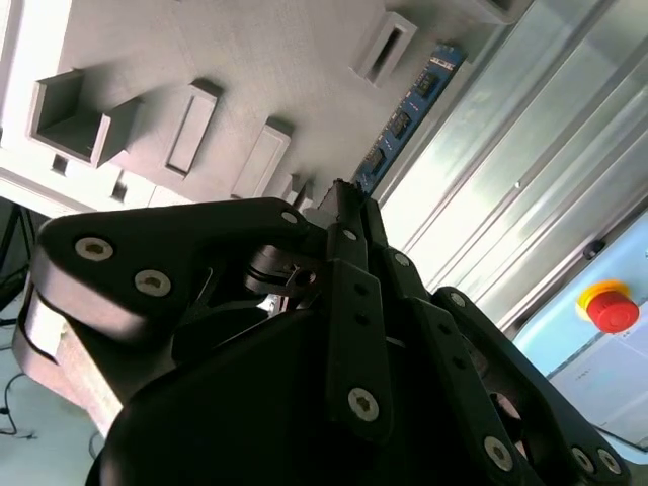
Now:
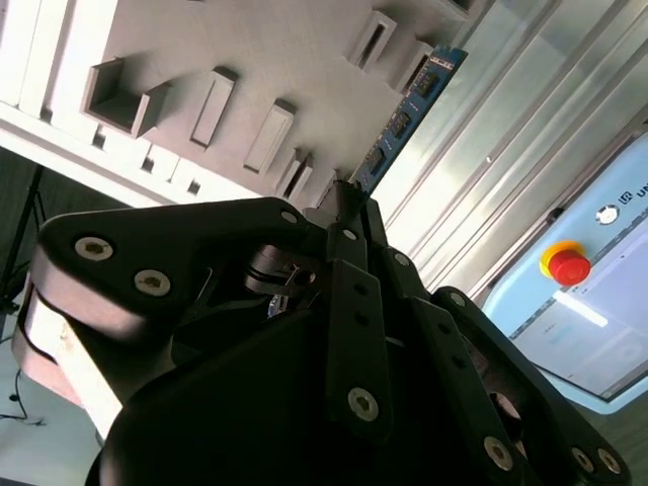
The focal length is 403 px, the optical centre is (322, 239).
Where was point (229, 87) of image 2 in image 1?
[211, 104]
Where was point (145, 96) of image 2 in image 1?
[105, 117]
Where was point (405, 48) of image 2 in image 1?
[424, 56]
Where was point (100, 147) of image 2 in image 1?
[62, 172]
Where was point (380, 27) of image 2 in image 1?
[396, 32]
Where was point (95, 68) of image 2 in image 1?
[42, 83]
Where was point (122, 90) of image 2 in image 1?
[82, 108]
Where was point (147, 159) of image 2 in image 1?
[118, 185]
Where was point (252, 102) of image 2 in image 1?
[240, 121]
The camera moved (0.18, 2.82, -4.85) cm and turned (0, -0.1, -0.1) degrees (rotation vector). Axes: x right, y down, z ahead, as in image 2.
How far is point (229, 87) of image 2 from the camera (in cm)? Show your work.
Same point in image 1: (211, 104)
Lens distortion: small
Corrected for the turn = (211, 104) rotated by (0, 0.1, 0.1) degrees = (212, 104)
Shift in x = 212 − 229 = -17 px
Pixels from centre = 212 − 322 = -110 px
Depth = (focal length × move right − pixels from centre × move ahead) ÷ shift = (403 × 0.18 − (-110) × (-4.85)) ÷ (-17) = (72.54 − 533.5) ÷ (-17) = -460.96 ÷ (-17) = 27.1 cm
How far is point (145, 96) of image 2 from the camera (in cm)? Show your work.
Same point in image 1: (105, 117)
Lens distortion: small
Corrected for the turn = (105, 117) rotated by (0, 0.1, 0.1) degrees = (106, 117)
Shift in x = 106 − 145 = -39 px
Pixels from centre = 106 − 322 = -216 px
Depth = (focal length × move right − pixels from centre × move ahead) ÷ shift = (403 × 0.18 − (-216) × (-4.85)) ÷ (-39) = (72.54 − 1047.6) ÷ (-39) = -975.06 ÷ (-39) = 25.0 cm
